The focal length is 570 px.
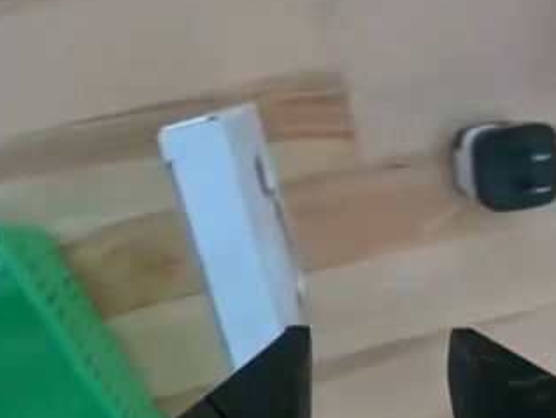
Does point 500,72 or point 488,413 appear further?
point 500,72

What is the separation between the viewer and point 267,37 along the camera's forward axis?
0.241 m

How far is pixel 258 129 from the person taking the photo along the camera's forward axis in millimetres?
243

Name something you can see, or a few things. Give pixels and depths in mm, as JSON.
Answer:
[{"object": "black cube", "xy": [507, 167], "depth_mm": 210}, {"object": "white box", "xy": [234, 262], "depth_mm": 142}]

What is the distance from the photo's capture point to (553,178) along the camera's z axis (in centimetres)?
20.9

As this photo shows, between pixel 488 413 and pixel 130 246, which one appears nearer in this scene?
pixel 488 413

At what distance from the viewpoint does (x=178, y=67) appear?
0.244 m

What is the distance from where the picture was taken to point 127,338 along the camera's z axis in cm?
26.7

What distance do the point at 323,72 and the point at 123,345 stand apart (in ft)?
0.502

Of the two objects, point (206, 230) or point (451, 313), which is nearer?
point (206, 230)

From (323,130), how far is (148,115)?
0.074 metres

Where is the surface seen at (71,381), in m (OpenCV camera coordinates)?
(-0.096, 0.081, 0.269)

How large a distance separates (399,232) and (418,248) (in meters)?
0.012

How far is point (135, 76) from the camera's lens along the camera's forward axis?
0.245 metres

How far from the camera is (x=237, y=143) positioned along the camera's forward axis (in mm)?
148

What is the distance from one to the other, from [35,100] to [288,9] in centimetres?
11.0

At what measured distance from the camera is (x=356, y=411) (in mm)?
275

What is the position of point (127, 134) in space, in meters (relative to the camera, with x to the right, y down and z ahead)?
(-0.063, -0.031, 0.249)
